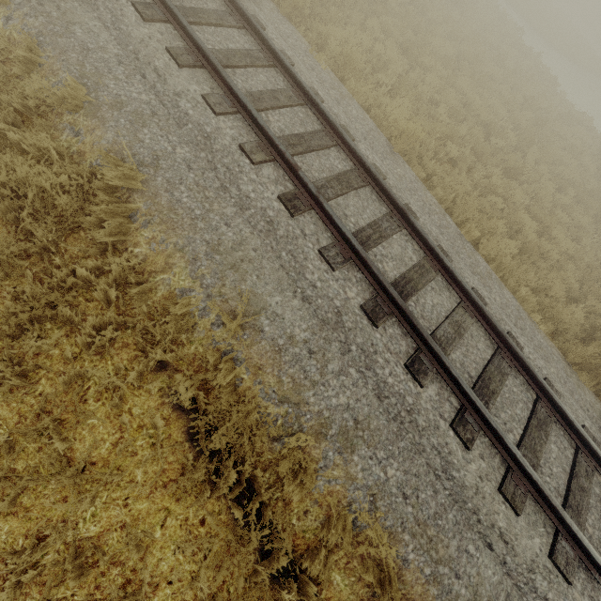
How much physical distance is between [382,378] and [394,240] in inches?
95.5

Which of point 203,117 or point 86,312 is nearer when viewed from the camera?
point 86,312

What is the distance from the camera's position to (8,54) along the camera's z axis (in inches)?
160

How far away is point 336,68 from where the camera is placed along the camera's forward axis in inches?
292

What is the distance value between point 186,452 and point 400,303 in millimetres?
3250

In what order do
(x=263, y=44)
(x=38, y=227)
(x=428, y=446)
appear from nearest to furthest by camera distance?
1. (x=38, y=227)
2. (x=428, y=446)
3. (x=263, y=44)

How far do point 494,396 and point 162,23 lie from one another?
7.91 m

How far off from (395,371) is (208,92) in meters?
5.04

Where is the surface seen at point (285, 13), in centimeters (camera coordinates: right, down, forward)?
(-37, -683, 715)

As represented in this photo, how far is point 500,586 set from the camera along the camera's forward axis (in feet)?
11.7

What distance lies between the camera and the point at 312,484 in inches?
122

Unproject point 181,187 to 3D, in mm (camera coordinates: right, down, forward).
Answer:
(-1569, -1494, 3969)

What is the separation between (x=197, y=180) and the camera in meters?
4.11

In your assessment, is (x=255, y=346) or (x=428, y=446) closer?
(x=255, y=346)

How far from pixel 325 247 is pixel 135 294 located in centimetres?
253

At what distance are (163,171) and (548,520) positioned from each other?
6.98 metres

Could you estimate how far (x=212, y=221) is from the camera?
156 inches

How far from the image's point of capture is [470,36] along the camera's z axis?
13375mm

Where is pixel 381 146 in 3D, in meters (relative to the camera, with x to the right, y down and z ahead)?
(1.76, -3.36, 6.53)

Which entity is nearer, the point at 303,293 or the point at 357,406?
the point at 357,406

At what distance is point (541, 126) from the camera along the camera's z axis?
12.7m

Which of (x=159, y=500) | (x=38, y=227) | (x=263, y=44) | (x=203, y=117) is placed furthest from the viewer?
(x=263, y=44)

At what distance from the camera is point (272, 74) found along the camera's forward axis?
5621mm
